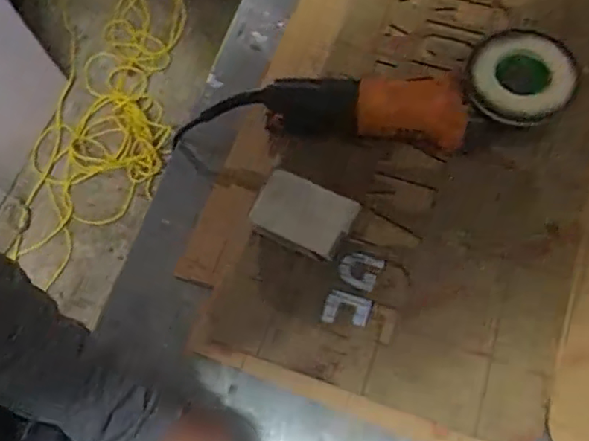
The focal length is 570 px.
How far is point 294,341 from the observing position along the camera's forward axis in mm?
528

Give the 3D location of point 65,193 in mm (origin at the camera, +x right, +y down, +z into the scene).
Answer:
(-598, -70, 1482)

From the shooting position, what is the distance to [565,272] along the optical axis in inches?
21.29

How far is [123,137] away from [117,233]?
0.836 ft

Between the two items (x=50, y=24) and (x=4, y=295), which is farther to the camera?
(x=50, y=24)

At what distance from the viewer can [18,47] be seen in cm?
143.0

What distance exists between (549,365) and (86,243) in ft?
3.97

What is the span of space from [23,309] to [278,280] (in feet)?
0.78

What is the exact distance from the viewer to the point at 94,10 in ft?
5.32

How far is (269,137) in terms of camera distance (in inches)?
23.26

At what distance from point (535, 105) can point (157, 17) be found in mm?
1378

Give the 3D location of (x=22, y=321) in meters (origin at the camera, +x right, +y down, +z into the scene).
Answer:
(-0.181, 0.067, 0.378)

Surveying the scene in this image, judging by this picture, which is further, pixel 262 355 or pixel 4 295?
pixel 262 355

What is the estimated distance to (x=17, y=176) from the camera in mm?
1499

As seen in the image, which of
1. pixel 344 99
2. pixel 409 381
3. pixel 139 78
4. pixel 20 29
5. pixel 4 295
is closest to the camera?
pixel 4 295

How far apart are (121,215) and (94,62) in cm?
50.1

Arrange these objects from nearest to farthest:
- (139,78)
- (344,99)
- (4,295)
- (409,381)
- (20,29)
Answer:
(4,295), (409,381), (344,99), (20,29), (139,78)

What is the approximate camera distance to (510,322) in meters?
0.52

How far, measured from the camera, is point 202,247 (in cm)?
58.0

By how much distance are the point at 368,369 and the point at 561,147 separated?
0.33m

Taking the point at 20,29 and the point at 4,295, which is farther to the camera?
the point at 20,29

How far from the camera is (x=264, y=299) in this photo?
548mm

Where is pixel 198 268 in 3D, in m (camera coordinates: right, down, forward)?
(-0.097, 0.049, 0.570)
